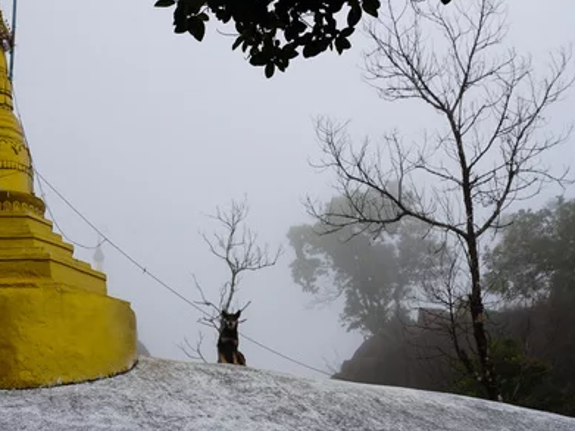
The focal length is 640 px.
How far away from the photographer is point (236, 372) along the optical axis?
5106 millimetres

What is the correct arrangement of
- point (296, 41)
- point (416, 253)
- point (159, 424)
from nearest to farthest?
point (296, 41), point (159, 424), point (416, 253)

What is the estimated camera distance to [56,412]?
13.2 feet

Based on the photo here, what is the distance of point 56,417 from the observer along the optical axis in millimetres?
3967

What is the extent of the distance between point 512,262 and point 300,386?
18.3 meters

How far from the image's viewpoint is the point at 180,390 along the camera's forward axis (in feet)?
15.2

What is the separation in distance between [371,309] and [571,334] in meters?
9.86

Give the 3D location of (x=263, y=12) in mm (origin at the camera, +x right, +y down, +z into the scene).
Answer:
(-85, -746, 2375)

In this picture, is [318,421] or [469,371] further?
[469,371]

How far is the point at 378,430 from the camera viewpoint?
14.4ft

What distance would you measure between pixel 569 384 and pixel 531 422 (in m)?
13.8

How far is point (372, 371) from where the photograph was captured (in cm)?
2254

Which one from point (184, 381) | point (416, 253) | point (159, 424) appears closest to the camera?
point (159, 424)

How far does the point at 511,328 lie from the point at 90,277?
1685 centimetres

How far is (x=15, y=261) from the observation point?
492 centimetres

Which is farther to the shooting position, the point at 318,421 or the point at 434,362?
the point at 434,362

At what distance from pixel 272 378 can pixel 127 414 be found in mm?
1302

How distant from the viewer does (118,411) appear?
13.6ft

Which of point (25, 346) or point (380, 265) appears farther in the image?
point (380, 265)

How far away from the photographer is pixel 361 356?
23.9 metres

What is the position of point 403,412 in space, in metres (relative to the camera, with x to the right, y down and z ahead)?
(0.88, 1.50, 4.77)

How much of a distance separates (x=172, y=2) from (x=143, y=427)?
2651 millimetres

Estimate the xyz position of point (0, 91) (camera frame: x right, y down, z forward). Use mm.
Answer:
(-2974, -1277, 6713)
